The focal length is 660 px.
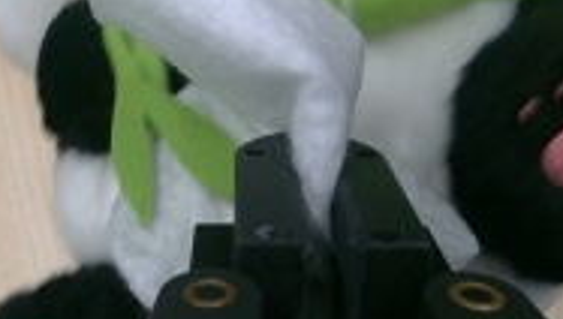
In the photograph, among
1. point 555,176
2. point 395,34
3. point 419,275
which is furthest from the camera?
point 395,34

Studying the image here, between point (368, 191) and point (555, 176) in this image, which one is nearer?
point (368, 191)

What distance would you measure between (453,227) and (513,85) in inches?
1.16

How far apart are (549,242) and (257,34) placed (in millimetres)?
63

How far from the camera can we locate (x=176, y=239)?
0.348ft

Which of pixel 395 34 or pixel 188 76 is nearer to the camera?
pixel 188 76

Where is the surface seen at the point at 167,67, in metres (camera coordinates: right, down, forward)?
(-0.021, -0.017, 0.119)

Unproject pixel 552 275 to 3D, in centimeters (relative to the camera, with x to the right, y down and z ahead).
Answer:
(4.8, 2.1, 12.1)

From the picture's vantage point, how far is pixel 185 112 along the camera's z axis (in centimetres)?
11.6

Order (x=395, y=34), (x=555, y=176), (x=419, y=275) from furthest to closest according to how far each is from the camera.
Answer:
(x=395, y=34) → (x=555, y=176) → (x=419, y=275)

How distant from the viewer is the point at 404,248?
0.075 meters

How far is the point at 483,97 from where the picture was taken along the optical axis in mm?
122

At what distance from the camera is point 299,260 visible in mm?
76

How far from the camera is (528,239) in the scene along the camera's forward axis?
0.119 meters

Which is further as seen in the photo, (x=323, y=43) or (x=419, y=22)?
(x=419, y=22)

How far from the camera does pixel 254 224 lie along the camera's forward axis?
0.078m

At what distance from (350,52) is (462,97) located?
40mm

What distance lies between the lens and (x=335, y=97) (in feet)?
0.311

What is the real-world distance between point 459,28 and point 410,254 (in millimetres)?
83

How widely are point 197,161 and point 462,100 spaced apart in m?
0.052

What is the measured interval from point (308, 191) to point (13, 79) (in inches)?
7.05

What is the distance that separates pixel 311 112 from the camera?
9.5 cm

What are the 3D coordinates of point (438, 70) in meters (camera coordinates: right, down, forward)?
(0.033, -0.019, 0.140)
